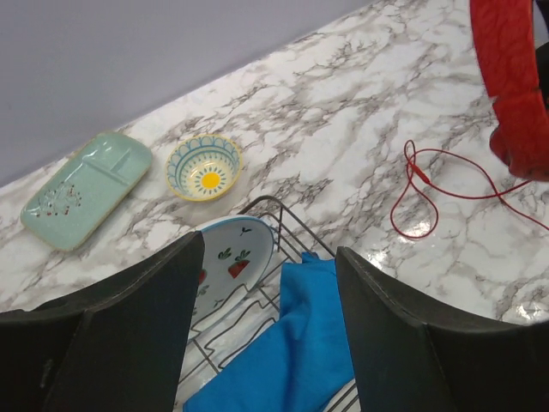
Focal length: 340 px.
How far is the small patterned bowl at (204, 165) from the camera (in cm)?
55.0
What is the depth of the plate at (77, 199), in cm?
54.2
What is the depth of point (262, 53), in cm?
71.4
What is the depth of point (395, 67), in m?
0.676
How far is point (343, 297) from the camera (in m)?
0.131
